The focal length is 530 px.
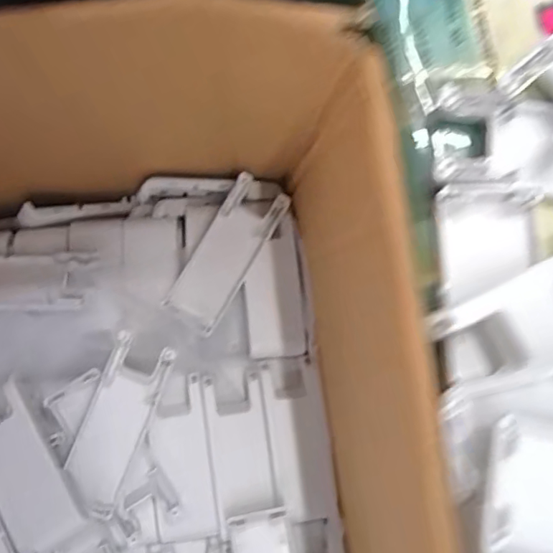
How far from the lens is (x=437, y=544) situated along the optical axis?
6.95 inches

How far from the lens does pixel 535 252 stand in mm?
216

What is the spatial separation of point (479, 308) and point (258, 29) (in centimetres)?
13.0

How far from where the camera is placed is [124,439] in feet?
1.073

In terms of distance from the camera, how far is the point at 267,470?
0.346 meters

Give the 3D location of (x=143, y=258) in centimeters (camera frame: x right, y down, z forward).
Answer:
(-9.3, -1.3, 35.6)

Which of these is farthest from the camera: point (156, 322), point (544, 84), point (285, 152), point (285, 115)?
point (156, 322)

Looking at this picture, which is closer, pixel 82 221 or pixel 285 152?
pixel 285 152

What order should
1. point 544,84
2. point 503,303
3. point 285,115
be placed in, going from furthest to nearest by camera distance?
point 285,115 → point 544,84 → point 503,303

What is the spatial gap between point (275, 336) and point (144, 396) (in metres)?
0.094

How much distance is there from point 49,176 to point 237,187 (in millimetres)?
135

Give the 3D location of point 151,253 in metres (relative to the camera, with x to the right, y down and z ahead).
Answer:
(-0.087, -0.016, 0.358)

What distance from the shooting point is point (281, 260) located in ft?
1.187

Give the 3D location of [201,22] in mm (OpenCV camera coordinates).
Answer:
(-28, -95, 189)

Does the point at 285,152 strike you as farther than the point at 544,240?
Yes

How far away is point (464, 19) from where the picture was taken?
0.760ft

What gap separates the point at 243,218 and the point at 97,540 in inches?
8.85

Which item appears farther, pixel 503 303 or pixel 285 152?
pixel 285 152

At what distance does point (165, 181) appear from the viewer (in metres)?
0.348

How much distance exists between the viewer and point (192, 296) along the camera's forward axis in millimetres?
350

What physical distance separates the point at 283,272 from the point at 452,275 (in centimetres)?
16.3

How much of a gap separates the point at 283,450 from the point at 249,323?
0.277 feet

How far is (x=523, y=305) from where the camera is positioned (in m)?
0.200
